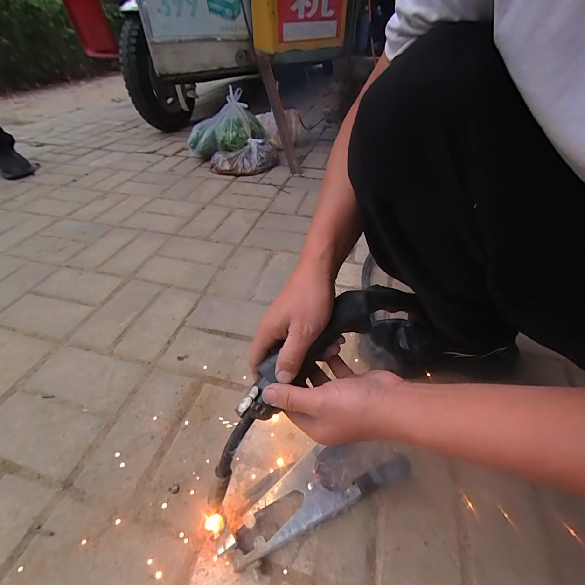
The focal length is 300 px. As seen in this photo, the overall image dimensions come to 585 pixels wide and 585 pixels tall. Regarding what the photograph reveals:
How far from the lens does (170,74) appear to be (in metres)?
1.034

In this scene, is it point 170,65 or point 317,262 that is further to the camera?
point 170,65

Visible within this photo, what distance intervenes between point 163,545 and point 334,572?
20.2cm

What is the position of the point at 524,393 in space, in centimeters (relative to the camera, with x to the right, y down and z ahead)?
(16.7, 7.3, 21.7)

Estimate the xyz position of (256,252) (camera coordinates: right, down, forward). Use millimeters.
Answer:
(-95, -107, 794)

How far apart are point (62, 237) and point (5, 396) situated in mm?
509

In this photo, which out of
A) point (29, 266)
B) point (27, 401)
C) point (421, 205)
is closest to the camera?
point (421, 205)

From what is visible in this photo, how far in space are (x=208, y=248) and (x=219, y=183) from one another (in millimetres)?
421

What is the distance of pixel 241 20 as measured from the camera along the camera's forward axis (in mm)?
1075

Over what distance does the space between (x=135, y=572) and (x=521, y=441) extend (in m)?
0.416

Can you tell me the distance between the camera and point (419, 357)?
0.479 metres

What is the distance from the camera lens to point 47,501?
0.389 m

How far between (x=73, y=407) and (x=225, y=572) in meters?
0.340

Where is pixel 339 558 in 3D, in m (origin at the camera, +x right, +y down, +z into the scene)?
(0.054, 0.304, 0.343)

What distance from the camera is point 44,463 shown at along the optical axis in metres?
0.423

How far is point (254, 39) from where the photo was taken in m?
1.158

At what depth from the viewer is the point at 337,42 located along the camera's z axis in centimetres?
121.9

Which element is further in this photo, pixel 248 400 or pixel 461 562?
pixel 461 562

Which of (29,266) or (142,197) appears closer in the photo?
(29,266)

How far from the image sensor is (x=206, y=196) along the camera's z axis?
1044mm

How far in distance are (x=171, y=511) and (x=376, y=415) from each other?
31.4 cm

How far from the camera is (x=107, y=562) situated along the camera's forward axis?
1.132 feet

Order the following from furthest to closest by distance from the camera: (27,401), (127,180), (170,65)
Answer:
(127,180)
(170,65)
(27,401)
